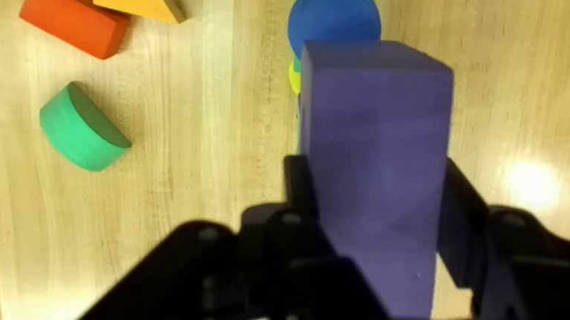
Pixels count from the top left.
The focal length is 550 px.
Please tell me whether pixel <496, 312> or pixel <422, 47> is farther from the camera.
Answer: pixel <422, 47>
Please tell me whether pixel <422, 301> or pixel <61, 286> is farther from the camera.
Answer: pixel <61, 286>
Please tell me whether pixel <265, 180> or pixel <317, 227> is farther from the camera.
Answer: pixel <265, 180>
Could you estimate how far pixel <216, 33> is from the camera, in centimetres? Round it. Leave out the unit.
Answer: 48
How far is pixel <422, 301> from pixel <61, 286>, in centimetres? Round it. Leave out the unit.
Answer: 48
